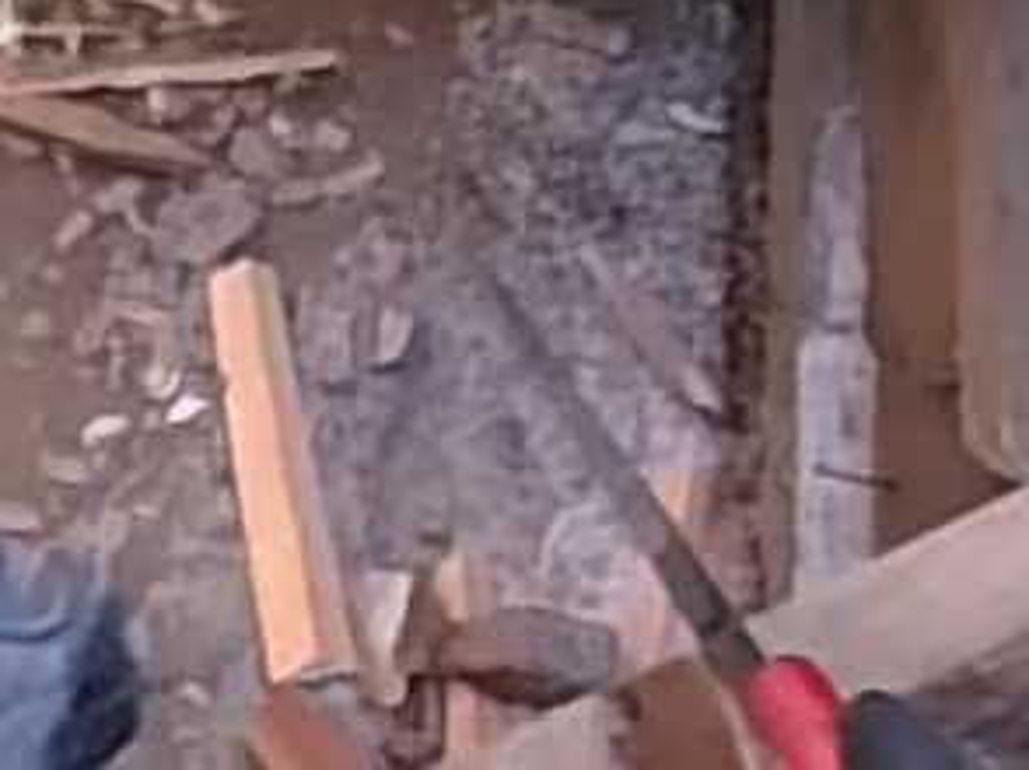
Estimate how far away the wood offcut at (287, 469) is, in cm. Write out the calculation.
Endpoints: (232, 263), (314, 681)
Physical size ≈ 16.8 cm
Size in pixels = √((314 − 232)² + (681 − 263)²) = 426 px
Focal length ≈ 2400 px
Distance = focal length × physical size / size in pixels = 2400 × 16.8 / 426 = 94.6 cm
